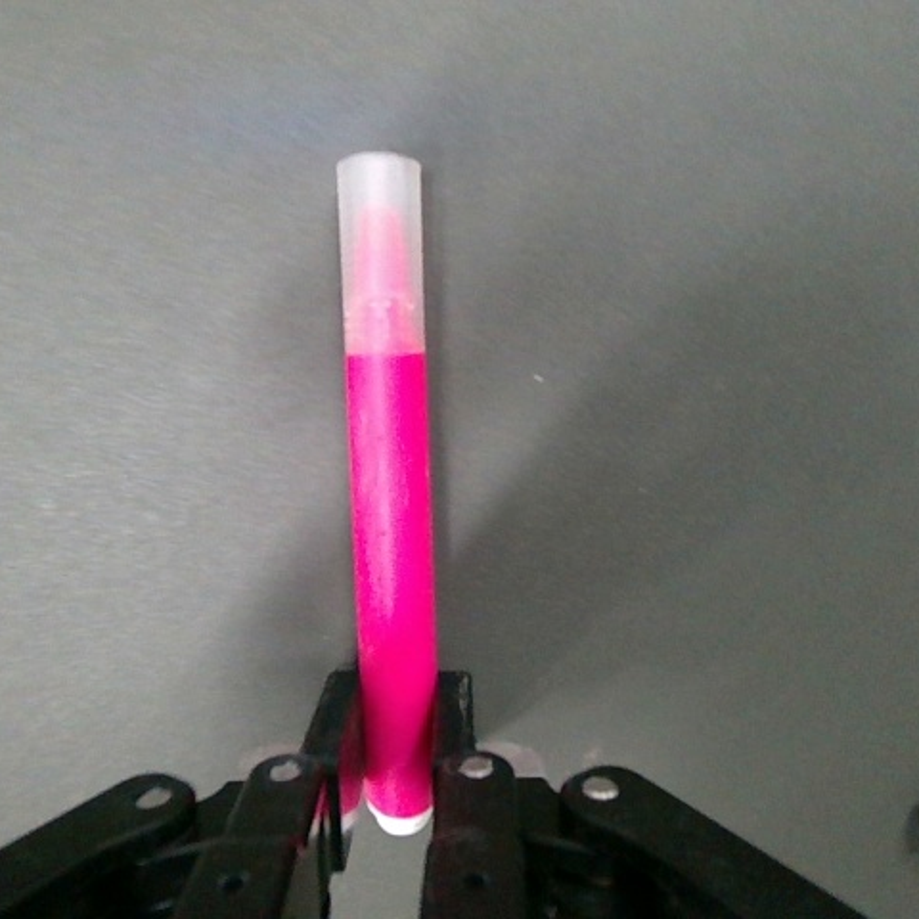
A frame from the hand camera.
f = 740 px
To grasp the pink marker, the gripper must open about 14 millimeters.
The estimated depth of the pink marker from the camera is 132 millimeters.
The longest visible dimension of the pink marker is 131 millimeters.
